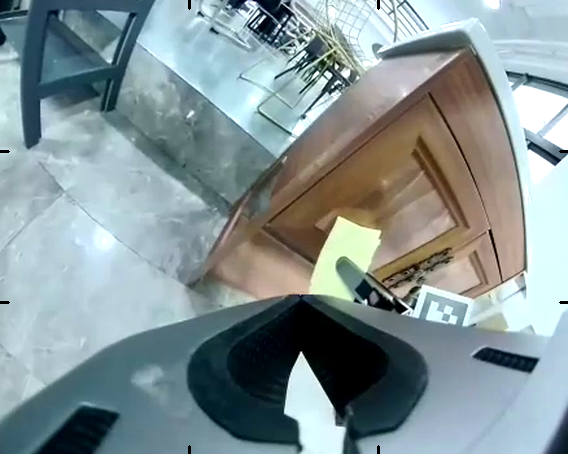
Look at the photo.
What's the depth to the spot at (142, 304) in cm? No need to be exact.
44
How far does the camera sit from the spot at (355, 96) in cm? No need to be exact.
32
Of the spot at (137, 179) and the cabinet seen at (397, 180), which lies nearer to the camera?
cabinet seen at (397, 180)
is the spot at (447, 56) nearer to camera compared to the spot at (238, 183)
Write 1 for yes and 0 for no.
1
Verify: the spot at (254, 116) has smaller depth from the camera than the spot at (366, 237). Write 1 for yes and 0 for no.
0
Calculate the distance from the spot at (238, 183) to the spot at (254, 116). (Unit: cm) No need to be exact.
28
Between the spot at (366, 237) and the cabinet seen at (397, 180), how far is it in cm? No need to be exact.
10
